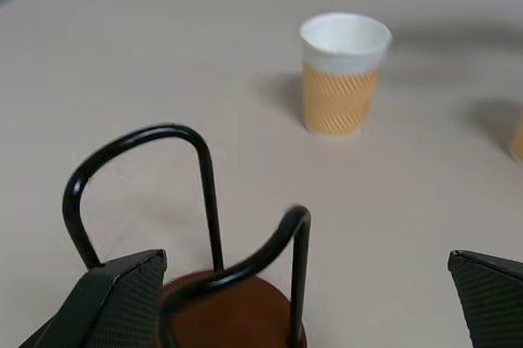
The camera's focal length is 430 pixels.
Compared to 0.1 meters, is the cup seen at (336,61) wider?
No.

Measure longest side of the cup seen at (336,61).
Approximately 10.0 centimeters.

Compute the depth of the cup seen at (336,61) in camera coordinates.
Approximately 31.6 centimeters.

